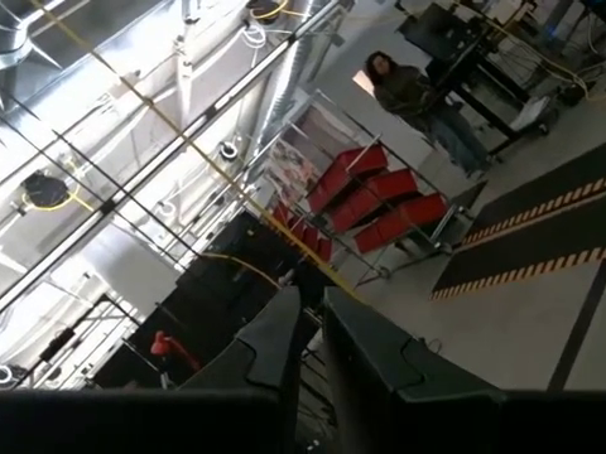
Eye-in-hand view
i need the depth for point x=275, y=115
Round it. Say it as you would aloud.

fourteen feet

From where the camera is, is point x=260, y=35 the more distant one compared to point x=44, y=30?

yes

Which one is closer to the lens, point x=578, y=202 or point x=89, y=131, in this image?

point x=578, y=202

